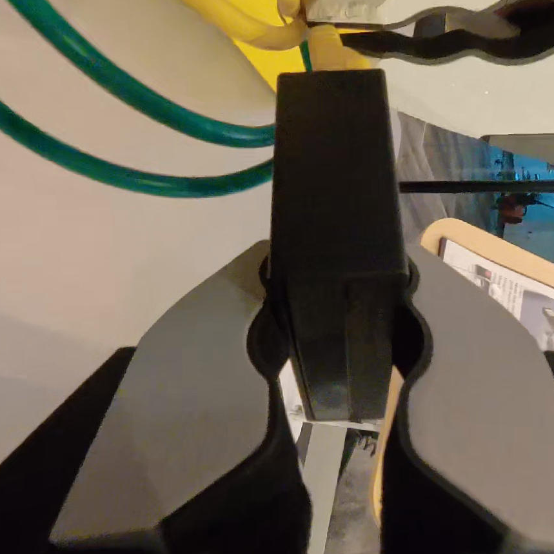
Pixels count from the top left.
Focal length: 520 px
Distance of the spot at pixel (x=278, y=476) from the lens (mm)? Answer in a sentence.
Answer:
The z-distance from the camera to the spot at pixel (x=278, y=476) is 74mm.
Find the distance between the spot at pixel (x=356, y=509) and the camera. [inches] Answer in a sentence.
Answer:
Measured from the camera, the spot at pixel (x=356, y=509) is 115.5in away.
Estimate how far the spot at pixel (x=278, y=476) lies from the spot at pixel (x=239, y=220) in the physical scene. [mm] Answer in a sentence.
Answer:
The actual distance between the spot at pixel (x=239, y=220) and the spot at pixel (x=278, y=476) is close to 458mm.
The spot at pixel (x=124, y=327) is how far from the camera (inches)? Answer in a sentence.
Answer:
The distance between the lens and the spot at pixel (x=124, y=327) is 15.7in.
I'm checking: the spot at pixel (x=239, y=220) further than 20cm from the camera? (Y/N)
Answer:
Y
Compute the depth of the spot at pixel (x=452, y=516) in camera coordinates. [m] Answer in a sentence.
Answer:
The spot at pixel (x=452, y=516) appears at a camera distance of 0.063m.
